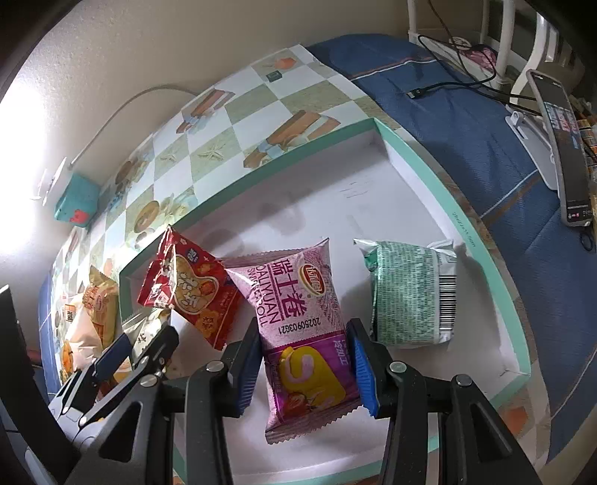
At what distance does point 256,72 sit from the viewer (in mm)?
257

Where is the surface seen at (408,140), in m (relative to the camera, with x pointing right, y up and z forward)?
(0.100, 0.116, 0.178)

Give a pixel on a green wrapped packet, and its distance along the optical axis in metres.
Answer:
(410,295), 0.120 metres

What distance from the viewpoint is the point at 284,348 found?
9.7 cm

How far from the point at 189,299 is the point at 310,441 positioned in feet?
0.46

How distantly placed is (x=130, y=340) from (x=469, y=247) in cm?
28.6

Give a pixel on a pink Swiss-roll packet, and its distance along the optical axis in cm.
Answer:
[299,310], 10.4 cm

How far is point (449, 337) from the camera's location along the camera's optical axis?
110mm

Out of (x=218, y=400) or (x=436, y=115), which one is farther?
(x=436, y=115)

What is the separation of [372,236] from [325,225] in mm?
37

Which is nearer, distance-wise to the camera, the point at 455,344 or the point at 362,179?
the point at 455,344

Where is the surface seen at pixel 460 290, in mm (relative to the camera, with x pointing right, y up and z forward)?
(113, -20, 136)

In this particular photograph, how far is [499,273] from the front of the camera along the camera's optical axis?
106mm

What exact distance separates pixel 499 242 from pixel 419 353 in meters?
0.11

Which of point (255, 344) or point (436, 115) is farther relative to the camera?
point (436, 115)

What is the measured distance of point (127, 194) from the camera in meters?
0.28

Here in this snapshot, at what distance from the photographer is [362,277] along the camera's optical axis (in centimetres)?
15.9

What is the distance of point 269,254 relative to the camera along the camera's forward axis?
0.417 feet

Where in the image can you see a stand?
(542, 155)

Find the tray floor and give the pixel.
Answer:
(336, 194)

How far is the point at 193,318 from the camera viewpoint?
153 millimetres
